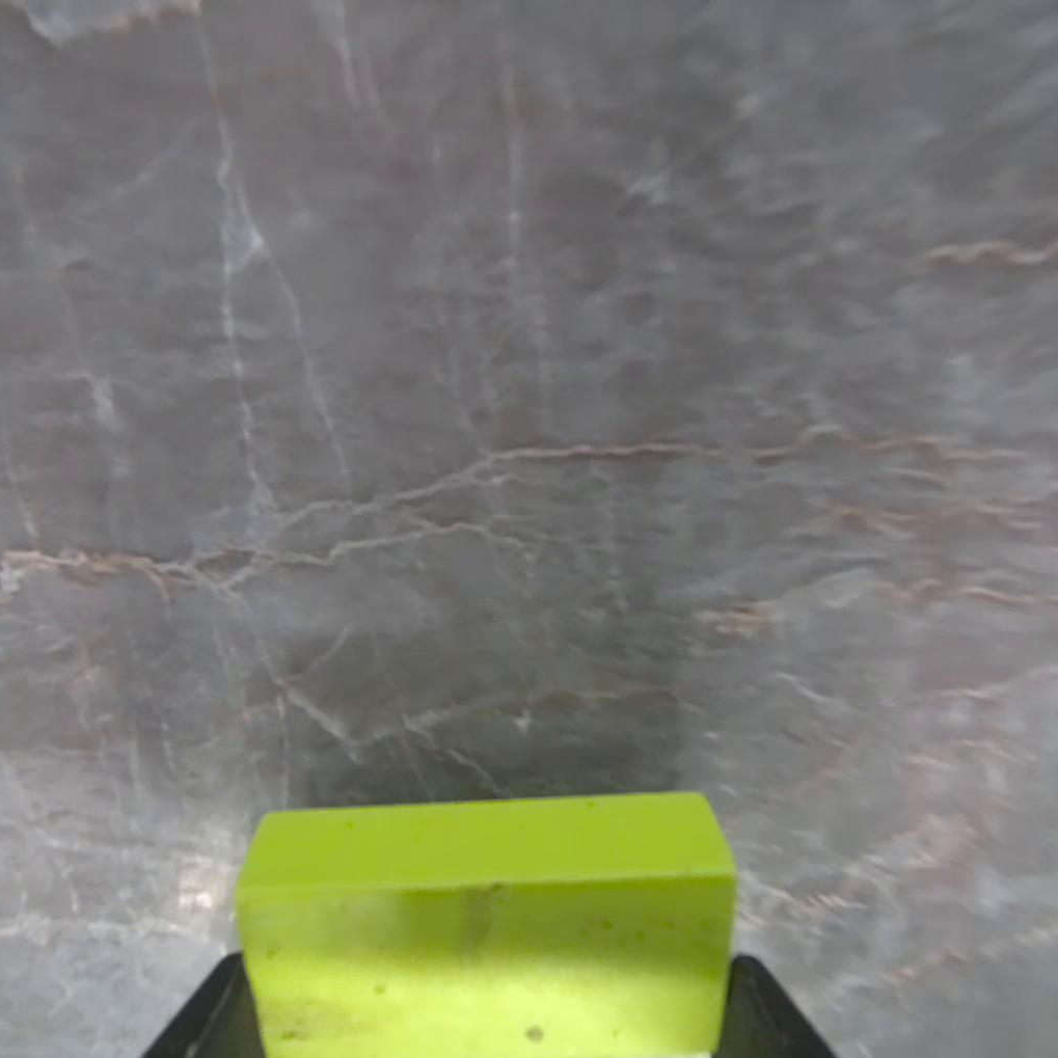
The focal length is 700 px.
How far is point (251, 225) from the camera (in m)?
0.085
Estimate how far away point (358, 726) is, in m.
0.103
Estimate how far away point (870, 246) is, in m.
0.088
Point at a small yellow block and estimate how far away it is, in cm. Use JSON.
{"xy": [493, 931], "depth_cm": 8.8}
